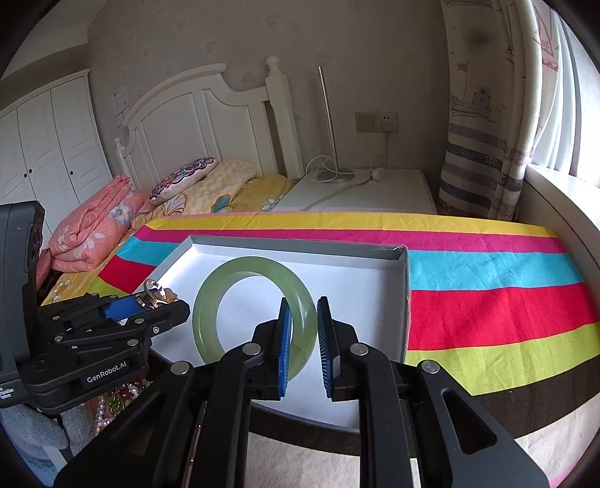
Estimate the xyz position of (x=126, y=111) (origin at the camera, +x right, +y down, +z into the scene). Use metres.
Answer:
(-1.332, -1.038, 1.145)

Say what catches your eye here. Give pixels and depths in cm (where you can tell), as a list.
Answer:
- nightstand (360,192): 74.3 cm
- pink blanket (94,225)
- striped cloth (488,270): 19.8 cm
- curtain (484,143): 43.0 cm
- white headboard (195,124): 102.4 cm
- lamp (330,173): 91.8 cm

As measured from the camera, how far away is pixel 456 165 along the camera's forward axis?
1.722ft

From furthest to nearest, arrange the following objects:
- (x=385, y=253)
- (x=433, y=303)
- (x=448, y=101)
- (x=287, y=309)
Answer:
1. (x=448, y=101)
2. (x=385, y=253)
3. (x=433, y=303)
4. (x=287, y=309)

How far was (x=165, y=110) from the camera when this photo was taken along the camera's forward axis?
1.011 meters

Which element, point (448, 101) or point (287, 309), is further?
point (448, 101)

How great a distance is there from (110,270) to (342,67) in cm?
101.0

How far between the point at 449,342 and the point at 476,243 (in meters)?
0.159

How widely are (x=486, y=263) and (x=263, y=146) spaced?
1.017m

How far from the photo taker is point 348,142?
901 millimetres

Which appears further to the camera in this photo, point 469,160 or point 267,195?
point 267,195

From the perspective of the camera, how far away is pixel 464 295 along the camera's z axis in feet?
0.604

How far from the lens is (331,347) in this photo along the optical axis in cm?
7.7

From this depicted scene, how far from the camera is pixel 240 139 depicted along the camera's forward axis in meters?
1.009

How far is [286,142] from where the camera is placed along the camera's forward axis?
941 millimetres

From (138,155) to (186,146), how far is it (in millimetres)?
588

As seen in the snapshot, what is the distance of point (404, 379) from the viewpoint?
0.207 ft

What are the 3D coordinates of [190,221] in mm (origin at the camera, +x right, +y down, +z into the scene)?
(-232, -55, 441)
